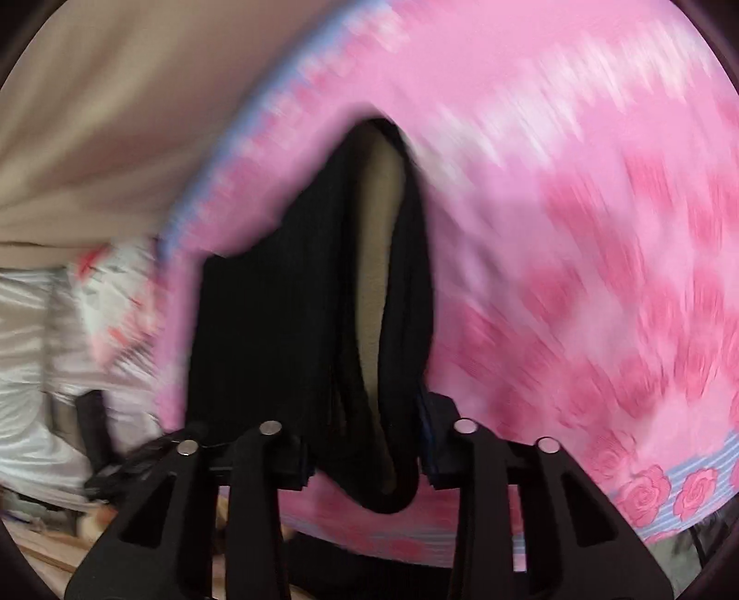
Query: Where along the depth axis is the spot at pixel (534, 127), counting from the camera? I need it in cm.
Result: Roughly 11.1 cm.
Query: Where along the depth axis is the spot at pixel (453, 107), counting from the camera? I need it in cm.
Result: Roughly 14.4 cm.
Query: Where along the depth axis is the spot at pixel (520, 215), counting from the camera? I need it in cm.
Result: Roughly 11.7 cm.
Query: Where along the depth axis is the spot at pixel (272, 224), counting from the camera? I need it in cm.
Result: Roughly 27.2 cm.
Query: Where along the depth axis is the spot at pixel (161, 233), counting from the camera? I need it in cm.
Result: Roughly 63.1 cm.
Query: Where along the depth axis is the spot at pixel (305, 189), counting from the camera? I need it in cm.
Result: Roughly 23.6 cm.
